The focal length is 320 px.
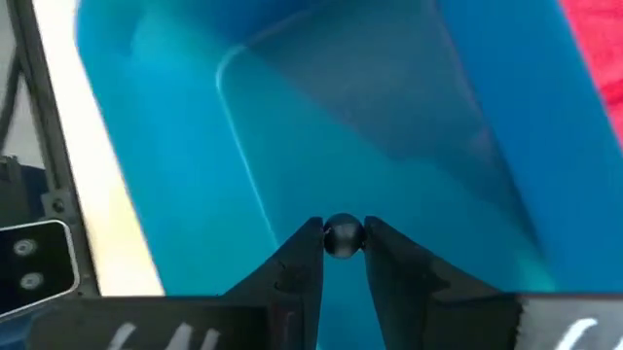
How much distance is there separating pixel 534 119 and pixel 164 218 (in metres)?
0.123

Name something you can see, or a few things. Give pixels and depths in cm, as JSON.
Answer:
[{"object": "small dark ball", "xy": [341, 235], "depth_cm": 9.8}]

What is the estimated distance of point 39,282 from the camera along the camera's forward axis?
16.8 centimetres

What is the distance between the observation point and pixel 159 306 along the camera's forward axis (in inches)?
1.35

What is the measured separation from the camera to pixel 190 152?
130mm

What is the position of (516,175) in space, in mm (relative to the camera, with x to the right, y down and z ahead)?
(81, 0, 127)

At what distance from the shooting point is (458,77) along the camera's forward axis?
0.133 metres

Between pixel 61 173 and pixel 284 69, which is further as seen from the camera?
pixel 61 173

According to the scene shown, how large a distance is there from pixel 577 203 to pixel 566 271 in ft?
0.149

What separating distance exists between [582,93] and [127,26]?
0.139m

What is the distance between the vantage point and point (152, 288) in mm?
185

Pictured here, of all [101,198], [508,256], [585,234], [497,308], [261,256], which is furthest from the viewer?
[101,198]

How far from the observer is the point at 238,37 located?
152mm

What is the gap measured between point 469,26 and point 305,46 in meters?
0.071

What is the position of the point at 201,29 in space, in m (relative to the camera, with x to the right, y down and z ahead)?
(-0.051, -0.064, 0.137)

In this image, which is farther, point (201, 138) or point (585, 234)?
point (201, 138)

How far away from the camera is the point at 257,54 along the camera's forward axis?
6.18 inches

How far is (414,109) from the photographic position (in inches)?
5.49
